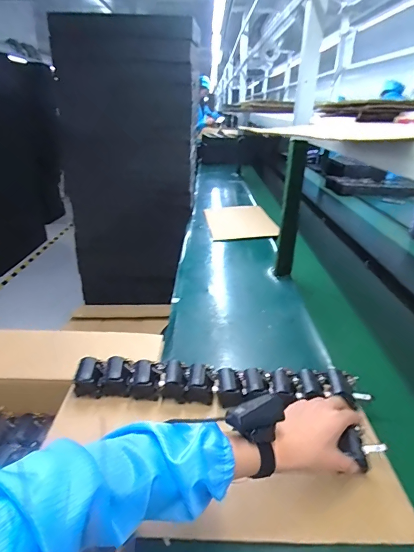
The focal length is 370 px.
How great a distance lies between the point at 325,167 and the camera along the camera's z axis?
2.629 meters

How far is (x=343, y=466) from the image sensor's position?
1.640ft

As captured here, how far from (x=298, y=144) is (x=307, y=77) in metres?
0.155

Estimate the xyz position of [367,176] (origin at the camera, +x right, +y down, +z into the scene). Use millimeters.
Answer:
(1063, -658, 2460)

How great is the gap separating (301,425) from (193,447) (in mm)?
157

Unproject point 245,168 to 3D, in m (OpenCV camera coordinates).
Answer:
(0.279, -0.772, 2.669)

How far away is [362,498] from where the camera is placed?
1.664 ft

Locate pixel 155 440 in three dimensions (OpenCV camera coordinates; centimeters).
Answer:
(-5.8, 18.3, 41.3)

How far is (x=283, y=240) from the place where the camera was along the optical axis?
3.587 feet

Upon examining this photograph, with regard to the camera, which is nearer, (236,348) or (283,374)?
(283,374)

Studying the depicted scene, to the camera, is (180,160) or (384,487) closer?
(384,487)

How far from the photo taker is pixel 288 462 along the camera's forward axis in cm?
45.2

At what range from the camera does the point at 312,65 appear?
2.999ft

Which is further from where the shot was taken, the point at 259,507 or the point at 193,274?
the point at 193,274

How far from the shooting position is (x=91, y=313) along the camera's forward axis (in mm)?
2022

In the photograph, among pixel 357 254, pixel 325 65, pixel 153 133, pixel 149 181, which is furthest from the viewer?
pixel 325 65

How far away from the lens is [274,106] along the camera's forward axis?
2.180 metres

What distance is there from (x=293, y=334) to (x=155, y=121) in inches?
45.70

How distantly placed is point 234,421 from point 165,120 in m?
1.461

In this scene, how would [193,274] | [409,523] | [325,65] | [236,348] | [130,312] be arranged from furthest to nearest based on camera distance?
1. [325,65]
2. [130,312]
3. [193,274]
4. [236,348]
5. [409,523]

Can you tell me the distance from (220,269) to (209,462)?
5.805ft

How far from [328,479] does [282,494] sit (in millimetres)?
72

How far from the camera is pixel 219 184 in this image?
2675 millimetres
